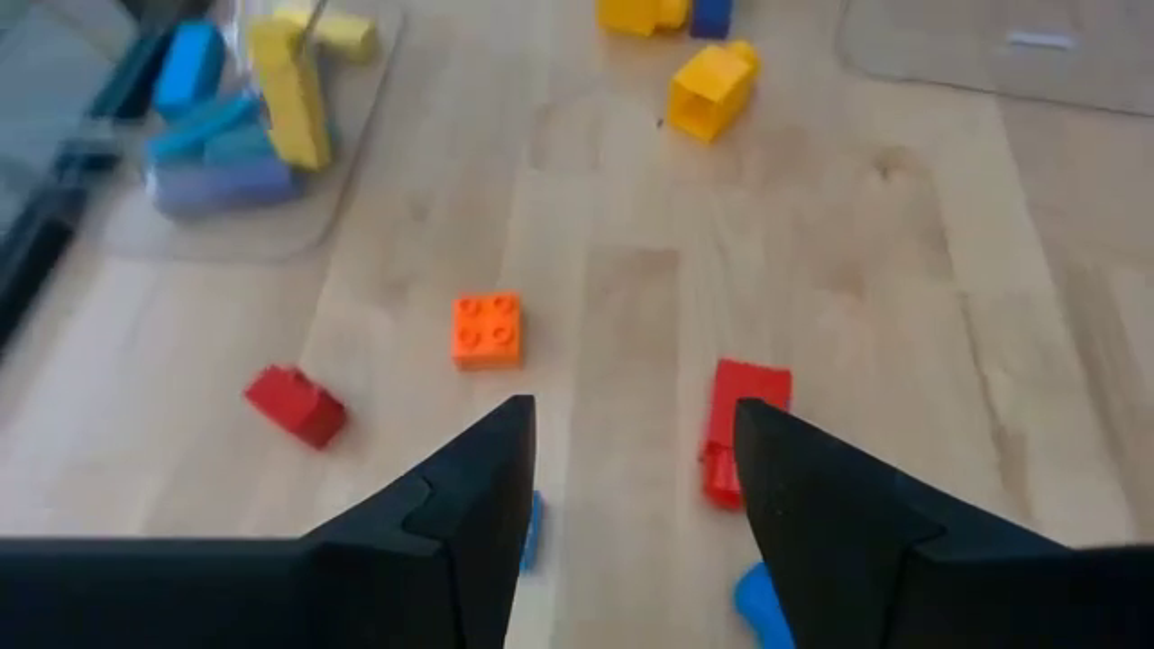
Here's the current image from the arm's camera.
If you cut the photo vertically between the red block at 294,402 and the orange block at 487,314, would the orange block at 487,314 be on the left-hand piece? no
Tap the orange block at 487,314 on its left side, camera view. Does the orange block at 487,314 end up farther or closer, relative to the red block at 294,402? farther
Suppose you tipped the photo onto its side so its top edge faced right. Which of the small blue block at 193,60 or the red block at 294,402 would sit nearer the left edge? the red block
